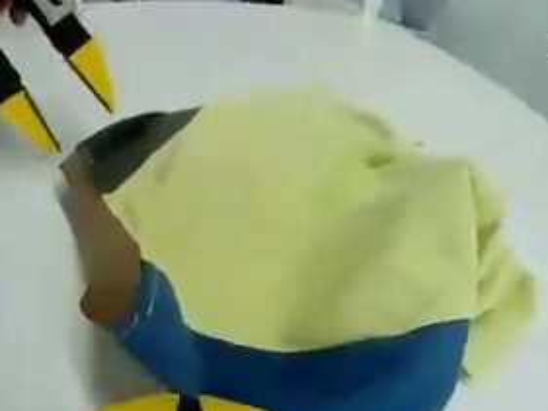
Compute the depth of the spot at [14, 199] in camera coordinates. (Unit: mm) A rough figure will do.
About 207 mm.

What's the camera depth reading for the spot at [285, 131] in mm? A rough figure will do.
About 285 mm.

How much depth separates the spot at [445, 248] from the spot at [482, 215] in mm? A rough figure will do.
About 30 mm.

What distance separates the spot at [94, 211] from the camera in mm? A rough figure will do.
About 196 mm.

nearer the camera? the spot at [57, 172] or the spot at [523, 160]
The spot at [57, 172].

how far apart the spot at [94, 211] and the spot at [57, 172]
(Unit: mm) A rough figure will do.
About 65 mm.

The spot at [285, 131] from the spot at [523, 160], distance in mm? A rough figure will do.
About 385 mm.

